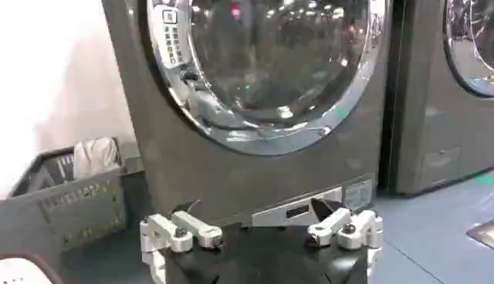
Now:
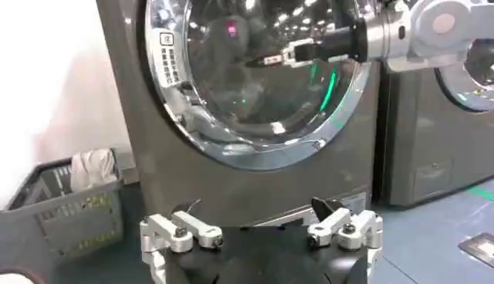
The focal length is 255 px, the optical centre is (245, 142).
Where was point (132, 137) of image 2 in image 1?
[135, 125]
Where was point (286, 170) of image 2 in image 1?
[292, 157]
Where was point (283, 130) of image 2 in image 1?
[290, 114]
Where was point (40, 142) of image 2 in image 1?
[42, 131]
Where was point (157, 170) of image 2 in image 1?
[161, 156]
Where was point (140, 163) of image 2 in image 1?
[144, 151]
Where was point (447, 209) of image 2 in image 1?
[454, 197]
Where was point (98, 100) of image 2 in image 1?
[99, 89]
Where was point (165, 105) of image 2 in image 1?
[170, 89]
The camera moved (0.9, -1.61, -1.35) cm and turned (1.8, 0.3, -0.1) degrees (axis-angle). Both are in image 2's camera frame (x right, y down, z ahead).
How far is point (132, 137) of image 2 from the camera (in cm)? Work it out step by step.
Match in image 1: (135, 125)
Lens distortion: small
Corrected for the turn = (135, 125) rotated by (-1.8, -0.3, 0.1) degrees = (134, 133)
Parallax in y = 133 - 137 = -4 px, too small to triangulate
Depth by eye ≈ 53.8 cm
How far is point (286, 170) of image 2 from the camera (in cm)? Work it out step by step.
Match in image 1: (292, 157)
Lens distortion: small
Corrected for the turn = (292, 157) rotated by (-1.8, -0.3, 0.1) degrees = (291, 165)
Parallax in x = 291 - 286 = 5 px, too small to triangulate
Depth by eye ≈ 65.9 cm
